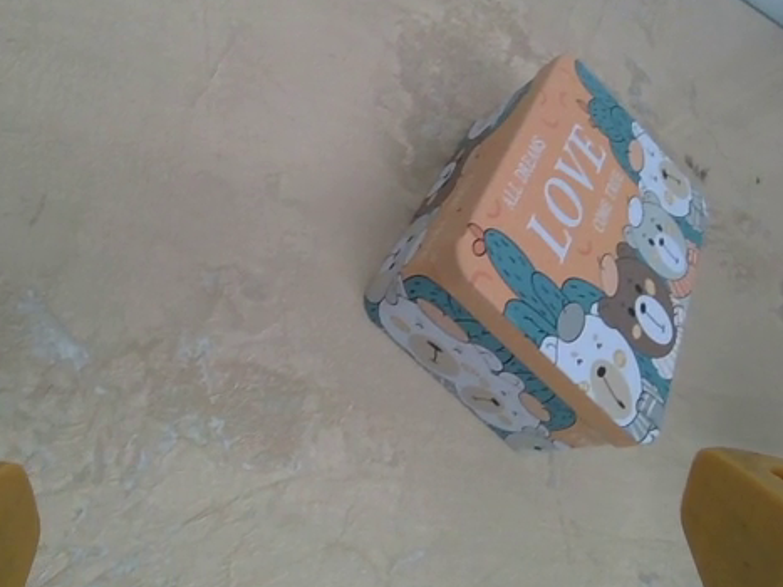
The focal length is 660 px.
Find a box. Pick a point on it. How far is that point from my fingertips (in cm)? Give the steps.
Where the fingertips would meet: pixel (361, 493), depth ≈ 9.3 cm
Box: pixel (534, 284), depth ≈ 27.8 cm
Forward = object depth - fingertip depth = 27.8 - 9.3 = 18.5 cm
Right of the fingertips ≈ 7.7 cm
Down from the fingertips ≈ -2.0 cm
Total distance = √(forward² + right² + down²) = √(18.5² + 7.7² + (-2.0)²) = 20.1 cm
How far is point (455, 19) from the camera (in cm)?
43.3
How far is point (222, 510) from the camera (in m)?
0.252
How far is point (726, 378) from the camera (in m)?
0.461
